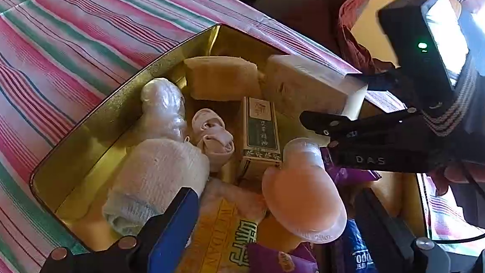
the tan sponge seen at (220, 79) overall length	7 cm.
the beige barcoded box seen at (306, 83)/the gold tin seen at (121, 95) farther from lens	The beige barcoded box.
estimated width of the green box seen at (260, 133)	3 cm.
